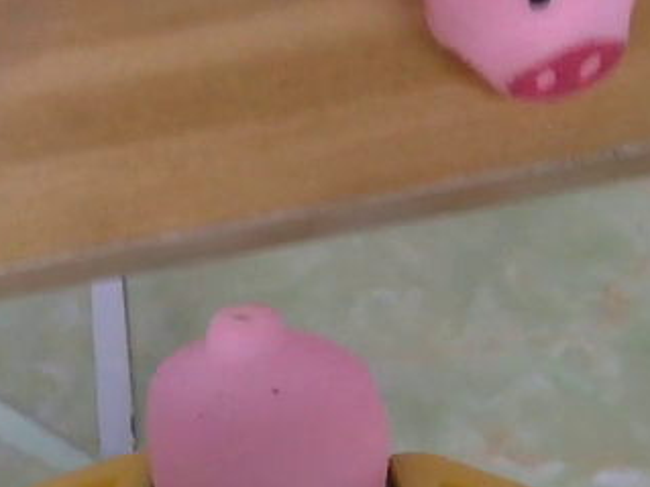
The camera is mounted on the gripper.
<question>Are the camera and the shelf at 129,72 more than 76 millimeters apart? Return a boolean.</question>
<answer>True</answer>
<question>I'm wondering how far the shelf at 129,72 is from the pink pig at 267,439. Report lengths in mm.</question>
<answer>76</answer>
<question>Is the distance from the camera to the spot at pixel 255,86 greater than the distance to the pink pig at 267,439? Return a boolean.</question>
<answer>True</answer>
